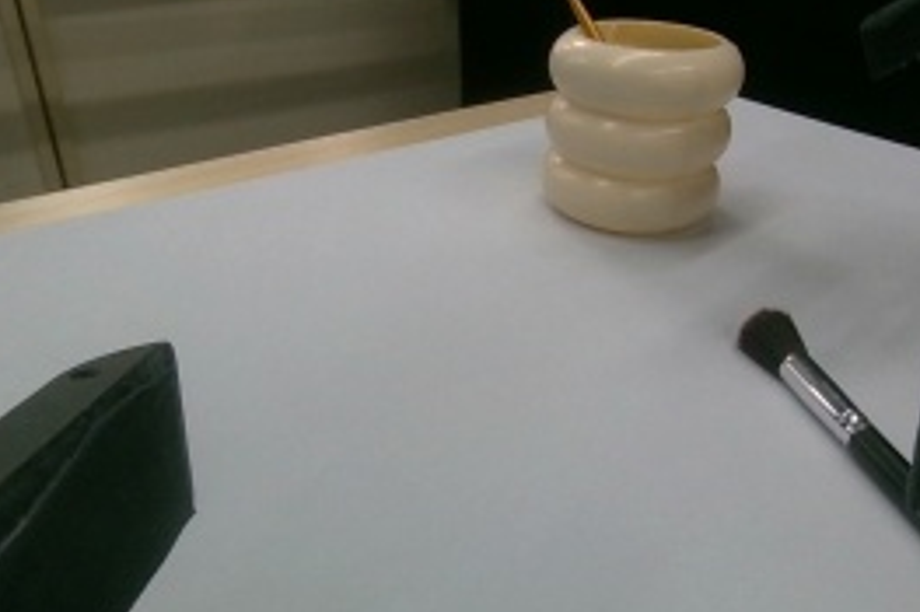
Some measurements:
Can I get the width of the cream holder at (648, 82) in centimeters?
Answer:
Maybe 9.7cm.
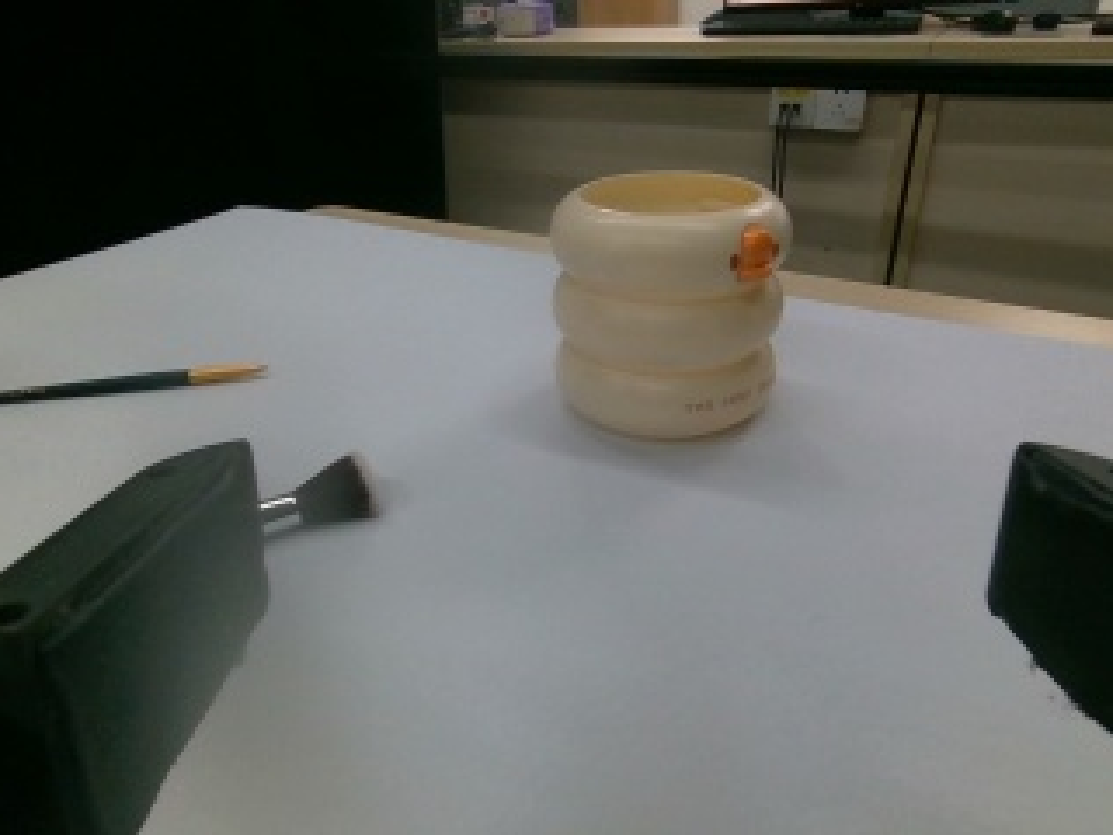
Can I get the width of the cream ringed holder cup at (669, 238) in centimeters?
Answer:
Maybe 9.6cm.
